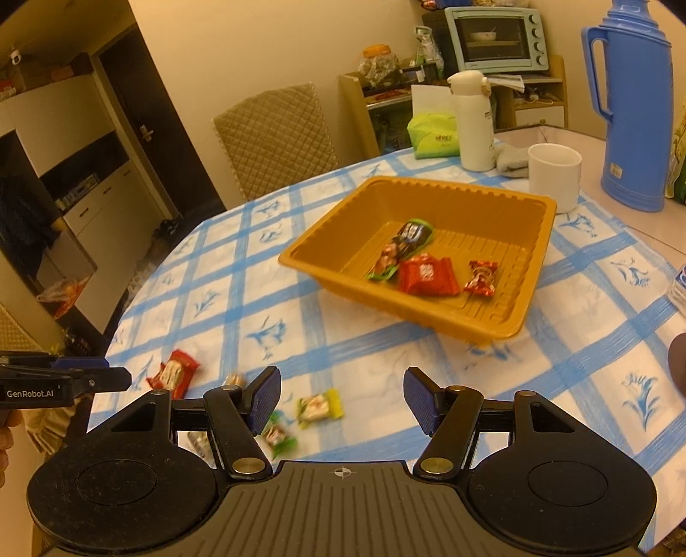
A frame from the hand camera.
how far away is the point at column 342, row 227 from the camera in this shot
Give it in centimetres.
Approximately 42.4 centimetres.
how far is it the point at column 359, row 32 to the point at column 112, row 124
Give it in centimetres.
About 263.0 centimetres apart.
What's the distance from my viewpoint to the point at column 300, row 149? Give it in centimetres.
Around 119.3 centimetres.
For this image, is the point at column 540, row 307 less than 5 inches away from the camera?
Nope.
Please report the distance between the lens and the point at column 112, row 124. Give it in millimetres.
Close to 2179 millimetres.
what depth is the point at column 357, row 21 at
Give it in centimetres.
Around 99.5 centimetres.
